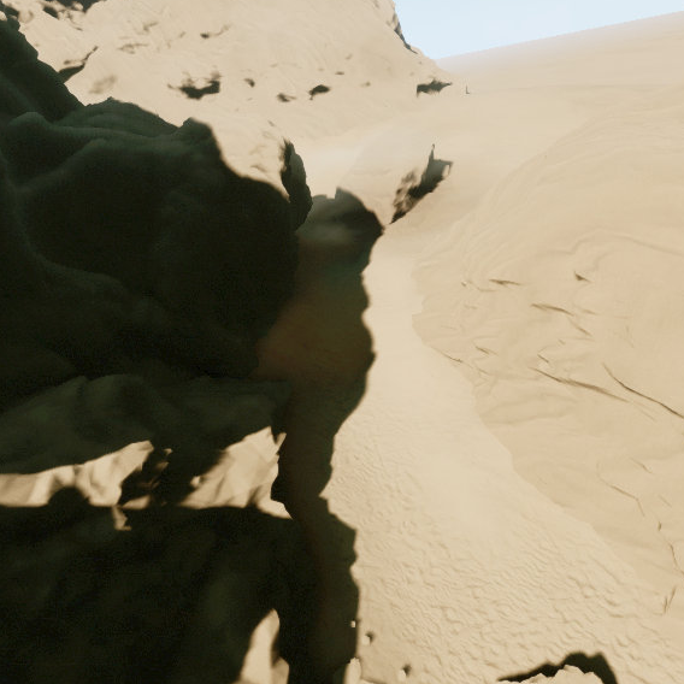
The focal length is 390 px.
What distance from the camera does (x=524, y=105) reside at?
45123mm

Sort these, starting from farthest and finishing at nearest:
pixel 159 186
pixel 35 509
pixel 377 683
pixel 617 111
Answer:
1. pixel 159 186
2. pixel 617 111
3. pixel 377 683
4. pixel 35 509

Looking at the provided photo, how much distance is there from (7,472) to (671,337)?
18.7 m

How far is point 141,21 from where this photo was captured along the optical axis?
58.0m

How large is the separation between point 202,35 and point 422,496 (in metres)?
70.7

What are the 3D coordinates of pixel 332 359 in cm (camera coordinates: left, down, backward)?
(52, 114, -2403)

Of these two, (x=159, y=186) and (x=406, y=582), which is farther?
(x=159, y=186)

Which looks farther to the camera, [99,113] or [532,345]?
[99,113]

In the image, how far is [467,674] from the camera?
11215 mm

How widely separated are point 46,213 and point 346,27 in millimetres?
51133

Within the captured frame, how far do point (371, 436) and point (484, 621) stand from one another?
895cm

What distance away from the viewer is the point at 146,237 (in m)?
24.7

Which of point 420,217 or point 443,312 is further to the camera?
point 420,217

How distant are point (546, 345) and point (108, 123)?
3584 cm

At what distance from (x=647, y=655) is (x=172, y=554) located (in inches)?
559

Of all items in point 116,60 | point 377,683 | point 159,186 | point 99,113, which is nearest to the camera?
point 377,683

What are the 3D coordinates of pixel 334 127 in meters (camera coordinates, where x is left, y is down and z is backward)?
(0.94, -28.67, -52.95)

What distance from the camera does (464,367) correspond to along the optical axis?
63.6 feet

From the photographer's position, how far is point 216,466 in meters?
14.3

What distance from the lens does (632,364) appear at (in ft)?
37.7

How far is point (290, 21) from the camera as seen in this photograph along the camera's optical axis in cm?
5560

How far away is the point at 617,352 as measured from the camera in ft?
39.7

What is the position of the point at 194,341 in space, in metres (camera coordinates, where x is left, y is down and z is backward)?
(8.64, 0.02, -22.99)
